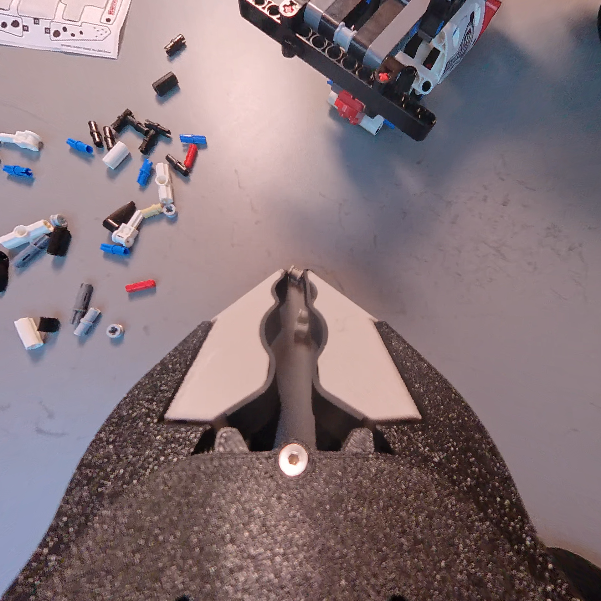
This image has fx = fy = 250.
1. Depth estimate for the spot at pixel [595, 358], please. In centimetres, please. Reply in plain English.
The image puts the spot at pixel [595, 358] at a depth of 15.7 cm.
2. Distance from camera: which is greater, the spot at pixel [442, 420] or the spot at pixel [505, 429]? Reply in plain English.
Of the spot at pixel [442, 420] and the spot at pixel [505, 429], the one sitting further away is the spot at pixel [505, 429].
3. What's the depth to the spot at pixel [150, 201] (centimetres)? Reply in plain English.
From the lens, the spot at pixel [150, 201] is about 15.8 cm away.
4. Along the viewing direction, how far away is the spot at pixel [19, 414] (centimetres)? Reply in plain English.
By my estimate, the spot at pixel [19, 414] is 13.3 cm from the camera.
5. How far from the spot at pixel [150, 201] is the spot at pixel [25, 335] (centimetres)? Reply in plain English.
The Euclidean distance from the spot at pixel [25, 335] to the spot at pixel [150, 201] measures 9.9 cm.
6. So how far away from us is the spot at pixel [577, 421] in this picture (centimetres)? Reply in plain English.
Seen from the camera, the spot at pixel [577, 421] lies at a depth of 14.9 cm.
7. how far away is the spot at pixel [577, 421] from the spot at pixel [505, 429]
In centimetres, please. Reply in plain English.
From the spot at pixel [505, 429] to the spot at pixel [577, 421] it is 4.5 cm.
